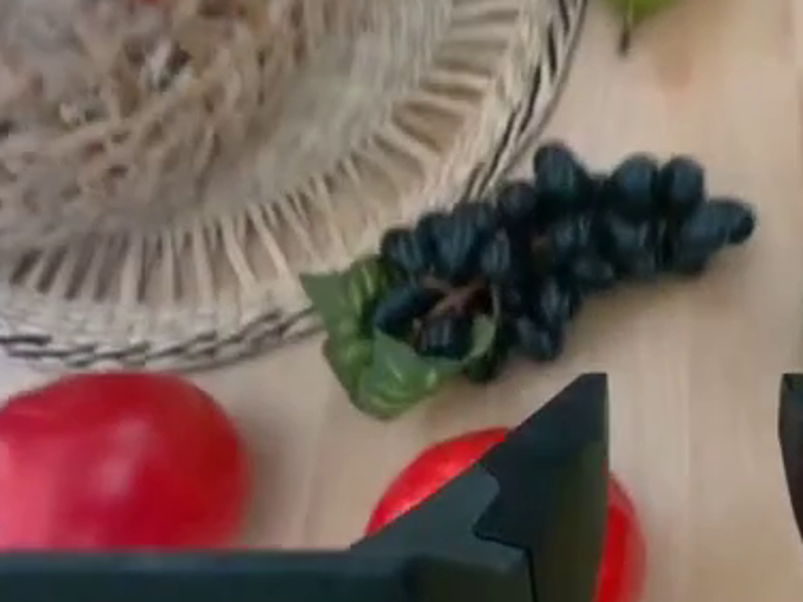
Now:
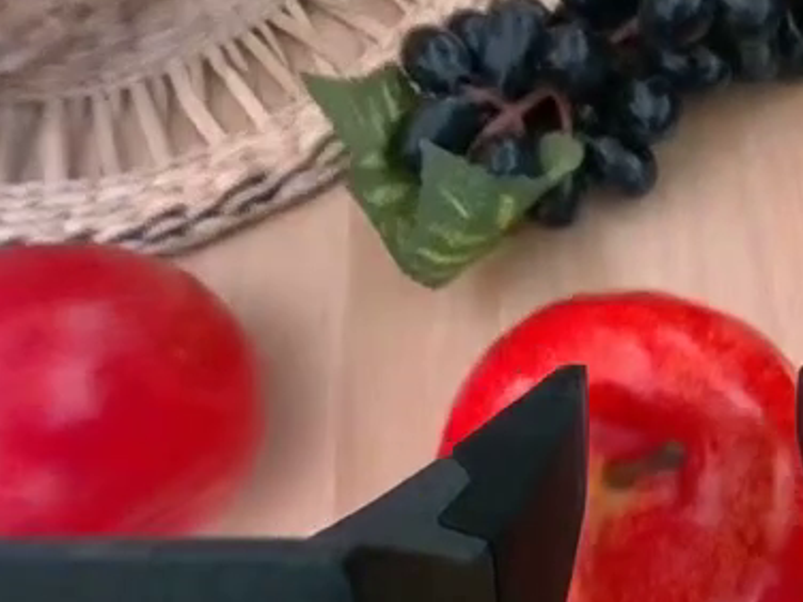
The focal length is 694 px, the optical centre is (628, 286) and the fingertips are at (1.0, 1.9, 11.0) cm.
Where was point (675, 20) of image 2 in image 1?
[570, 249]
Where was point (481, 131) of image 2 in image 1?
[430, 309]
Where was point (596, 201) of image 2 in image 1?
[515, 364]
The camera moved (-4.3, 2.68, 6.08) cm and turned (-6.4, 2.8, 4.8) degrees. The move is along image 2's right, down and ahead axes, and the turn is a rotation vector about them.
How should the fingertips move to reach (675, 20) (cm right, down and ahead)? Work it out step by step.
Match in image 1: (570, 249)
Lens distortion: small
With the camera's turn undone = (570, 249) rotated by (6.4, -2.8, -4.8) degrees = (529, 177)
Disparity in y = 177 - 20 = 157 px
Pixels from centre = 177 - 286 = -109 px
Depth = (focal length · move down - pixels from centre · move ahead) / disparity = (694 · 2.68 - (-109) · 6.08) / 157 = (1859.92 - (-662.72)) / 157 = 2522.64 / 157 = 16.1 cm
Right of the camera = (x - centre x) · depth / focal length = (675 - 628) · 16.1 / 694 = 1.1 cm
Down from the camera = (y - centre y) · depth / focal length = (20 - 286) · 16.1 / 694 = -6.2 cm
From the fingertips = (right, down, depth) - fingertips = (1.1, -6.2, 16.1) - (1.0, 1.9, 11.0) = (0.1, -8.1, 5.1) cm
Would closing now pinch that exact spot? no
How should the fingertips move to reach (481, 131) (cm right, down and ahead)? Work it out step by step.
Match in image 1: (430, 309)
Lens distortion: small
With the camera's turn undone = (430, 309) rotated by (6.4, -2.8, -4.8) degrees = (392, 249)
Disparity in y = 249 - 131 = 118 px
Pixels from centre = 249 - 286 = -37 px
Depth = (focal length · move down - pixels from centre · move ahead) / disparity = (694 · 2.68 - (-37) · 6.08) / 118 = (1859.92 - (-224.96)) / 118 = 2084.88 / 118 = 17.7 cm
Right of the camera = (x - centre x) · depth / focal length = (481 - 628) · 17.7 / 694 = -3.7 cm
Down from the camera = (y - centre y) · depth / focal length = (131 - 286) · 17.7 / 694 = -4.0 cm
From the fingertips = (right, down, depth) - fingertips = (-3.7, -4.0, 17.7) - (1.0, 1.9, 11.0) = (-4.7, -5.9, 6.7) cm
Would closing now pinch that exact spot? no
